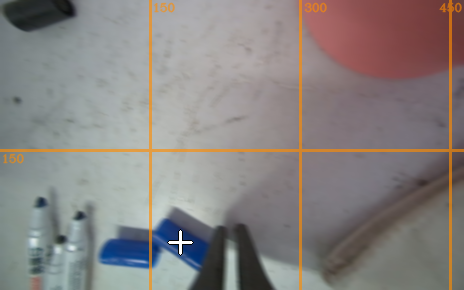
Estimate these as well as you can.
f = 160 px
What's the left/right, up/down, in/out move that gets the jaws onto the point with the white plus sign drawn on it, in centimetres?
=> left by 2.8 cm, down by 0.8 cm and forward by 0.1 cm
